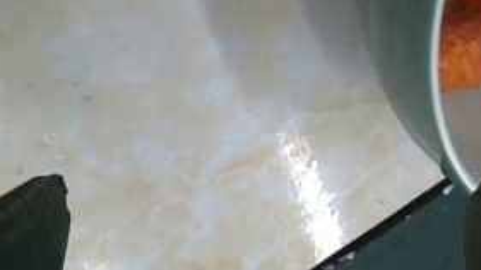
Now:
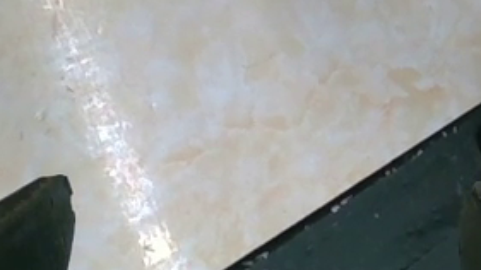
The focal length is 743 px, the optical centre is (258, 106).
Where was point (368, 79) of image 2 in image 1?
out of view
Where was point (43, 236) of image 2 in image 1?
on the gripper
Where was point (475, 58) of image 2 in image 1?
out of view
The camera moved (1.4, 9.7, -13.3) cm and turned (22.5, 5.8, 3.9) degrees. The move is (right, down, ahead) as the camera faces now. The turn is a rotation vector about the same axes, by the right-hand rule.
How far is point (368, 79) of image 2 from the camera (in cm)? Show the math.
Same point in image 1: out of view, so can't triangulate
Depth by eye ≈ 44.6 cm
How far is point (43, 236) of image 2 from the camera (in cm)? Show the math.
Same point in image 1: it moves with the camera, so can't triangulate
Depth by eye ≈ 13.2 cm
